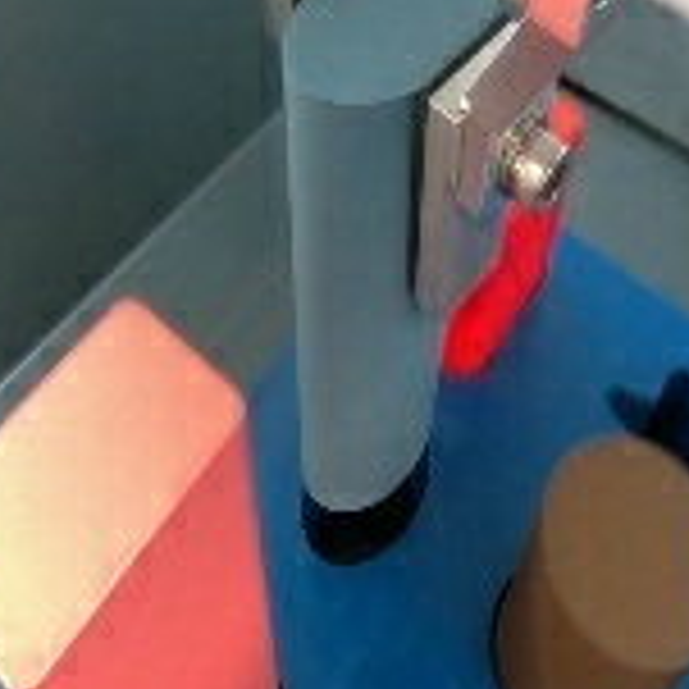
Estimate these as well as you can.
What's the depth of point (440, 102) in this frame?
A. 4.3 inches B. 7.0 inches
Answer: A. 4.3 inches
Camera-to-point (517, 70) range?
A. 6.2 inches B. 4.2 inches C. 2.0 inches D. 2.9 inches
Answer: B. 4.2 inches
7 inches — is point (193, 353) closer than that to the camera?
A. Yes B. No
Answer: A. Yes
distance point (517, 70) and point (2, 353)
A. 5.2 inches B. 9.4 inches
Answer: B. 9.4 inches
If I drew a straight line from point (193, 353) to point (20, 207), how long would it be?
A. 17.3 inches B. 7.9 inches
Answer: B. 7.9 inches
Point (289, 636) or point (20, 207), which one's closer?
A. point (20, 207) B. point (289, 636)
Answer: B. point (289, 636)
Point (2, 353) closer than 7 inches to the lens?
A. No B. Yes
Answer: A. No
